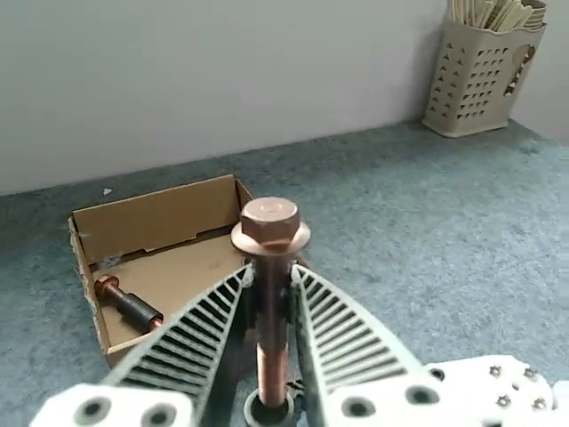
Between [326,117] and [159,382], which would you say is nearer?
[159,382]

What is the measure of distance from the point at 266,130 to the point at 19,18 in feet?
0.96

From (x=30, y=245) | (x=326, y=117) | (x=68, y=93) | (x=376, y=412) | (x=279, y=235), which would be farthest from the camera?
(x=326, y=117)

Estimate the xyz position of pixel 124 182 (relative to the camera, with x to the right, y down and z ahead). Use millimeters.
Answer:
(-185, -35, 469)

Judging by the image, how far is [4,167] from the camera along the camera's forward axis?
0.42 metres

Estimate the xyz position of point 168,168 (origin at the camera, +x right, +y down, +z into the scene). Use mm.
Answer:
(-144, -56, 502)

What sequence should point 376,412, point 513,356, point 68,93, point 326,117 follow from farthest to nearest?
point 326,117
point 68,93
point 513,356
point 376,412

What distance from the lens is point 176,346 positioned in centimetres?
9.3

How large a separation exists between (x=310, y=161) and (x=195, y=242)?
0.21m

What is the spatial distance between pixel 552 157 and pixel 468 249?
30.6cm

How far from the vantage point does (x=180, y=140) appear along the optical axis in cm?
49.8

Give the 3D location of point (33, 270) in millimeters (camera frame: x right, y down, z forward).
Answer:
(-221, 51, 354)

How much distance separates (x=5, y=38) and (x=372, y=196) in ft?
1.32

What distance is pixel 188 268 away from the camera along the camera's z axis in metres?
0.37

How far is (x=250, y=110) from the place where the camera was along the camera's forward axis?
0.52 m

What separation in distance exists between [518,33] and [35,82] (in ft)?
1.97

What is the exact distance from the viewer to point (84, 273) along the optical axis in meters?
0.30

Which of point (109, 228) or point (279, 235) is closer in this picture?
point (279, 235)

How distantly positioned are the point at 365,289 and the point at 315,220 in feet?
0.34

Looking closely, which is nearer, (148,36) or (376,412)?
(376,412)

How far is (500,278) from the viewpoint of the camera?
390 mm

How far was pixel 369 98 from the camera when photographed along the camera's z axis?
597 mm

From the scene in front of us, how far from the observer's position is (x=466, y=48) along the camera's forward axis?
0.55 meters
